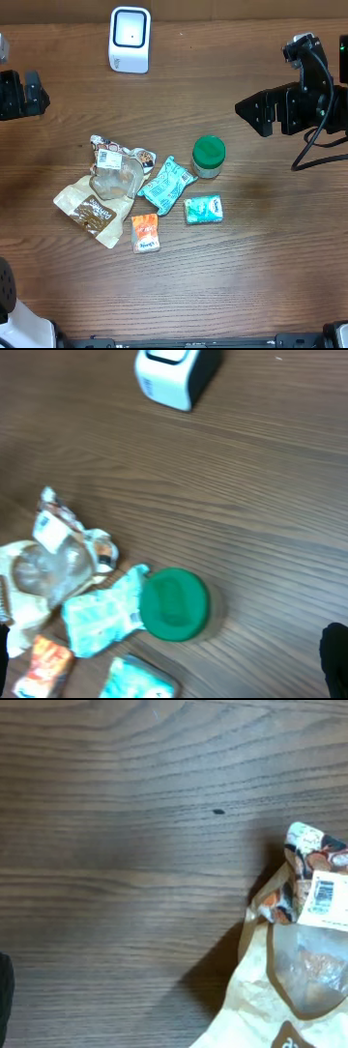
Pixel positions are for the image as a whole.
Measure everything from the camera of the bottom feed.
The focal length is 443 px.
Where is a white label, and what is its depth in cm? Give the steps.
Location: (335, 900)
Endpoints: (330, 928), (339, 874)
Size in the image = sqrt((339 - 330)**2 + (928 - 874)**2) = 55 px
True size ~ 3.7 cm
Distance from the camera = focal length * true size / size in the image = 443 * 3.7 / 55 = 29.8 cm
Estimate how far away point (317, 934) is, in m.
0.312
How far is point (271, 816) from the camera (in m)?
0.334
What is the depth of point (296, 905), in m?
0.291
